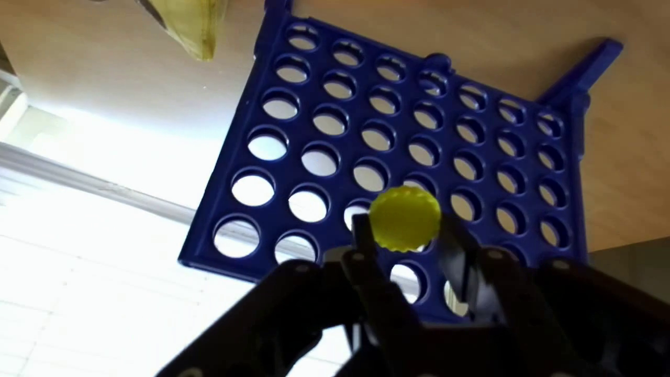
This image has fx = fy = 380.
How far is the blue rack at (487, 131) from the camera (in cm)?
26.8
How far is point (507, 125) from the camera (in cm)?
29.2
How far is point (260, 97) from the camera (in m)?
0.257
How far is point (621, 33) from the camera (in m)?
0.299
